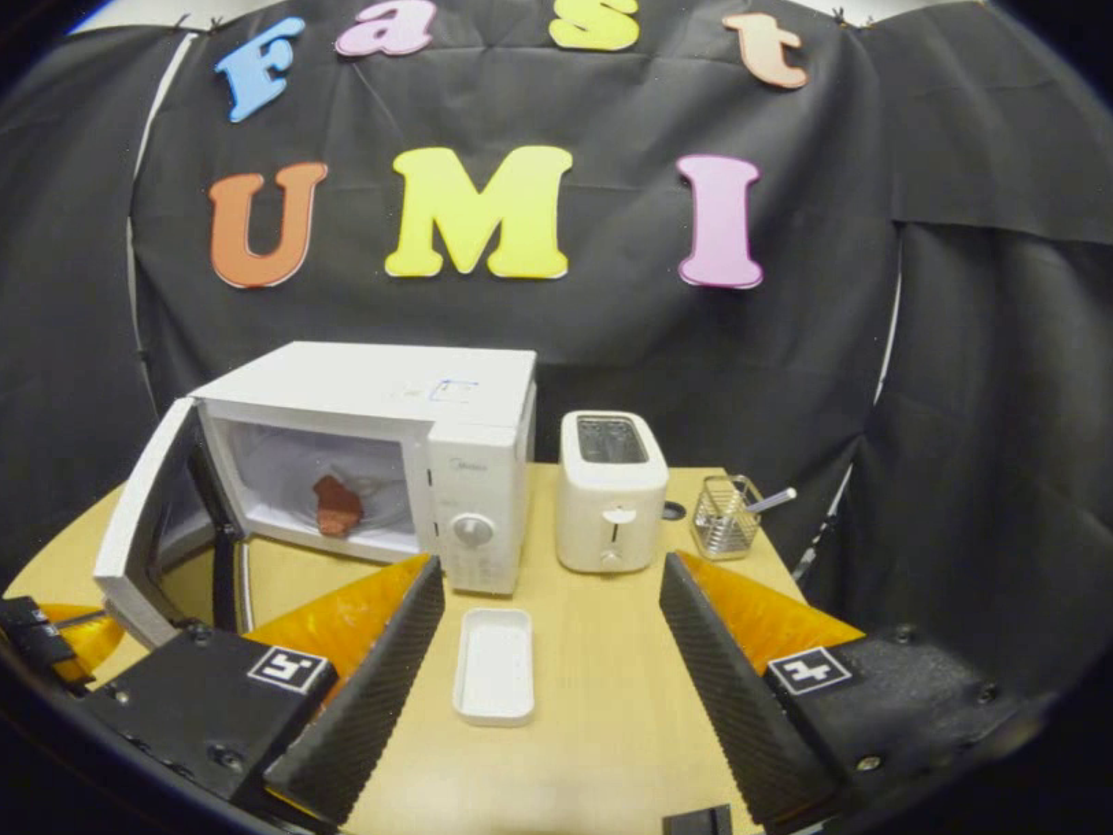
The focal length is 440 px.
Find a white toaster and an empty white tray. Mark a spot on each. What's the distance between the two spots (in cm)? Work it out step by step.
White toaster: at (610, 490), depth ≈ 47.9 cm
Empty white tray: at (495, 665), depth ≈ 35.4 cm
Gap across the image ≈ 21.9 cm
Depth gap = 47.9 − 35.4 = 12.5 cm
Straight-line distance = √(gap across the image² + depth gap²) = √(21.9² + 12.5²) = 25.2 cm
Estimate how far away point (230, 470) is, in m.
0.452
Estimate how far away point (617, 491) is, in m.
0.478
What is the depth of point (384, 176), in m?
0.766
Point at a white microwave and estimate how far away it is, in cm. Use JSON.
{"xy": [466, 464], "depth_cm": 39.1}
